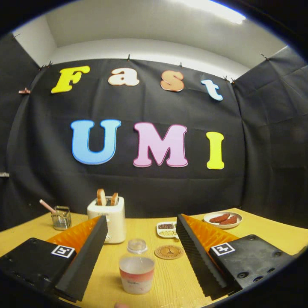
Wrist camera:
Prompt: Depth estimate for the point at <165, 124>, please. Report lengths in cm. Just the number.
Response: 87.6

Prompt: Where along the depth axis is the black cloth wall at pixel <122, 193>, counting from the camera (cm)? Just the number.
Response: 72.4

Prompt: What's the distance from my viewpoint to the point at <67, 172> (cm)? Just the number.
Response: 66.2

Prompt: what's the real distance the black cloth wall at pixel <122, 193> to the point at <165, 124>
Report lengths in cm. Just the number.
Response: 54.6

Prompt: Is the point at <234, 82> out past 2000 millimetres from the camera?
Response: no

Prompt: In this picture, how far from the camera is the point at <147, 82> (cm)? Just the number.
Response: 91.3

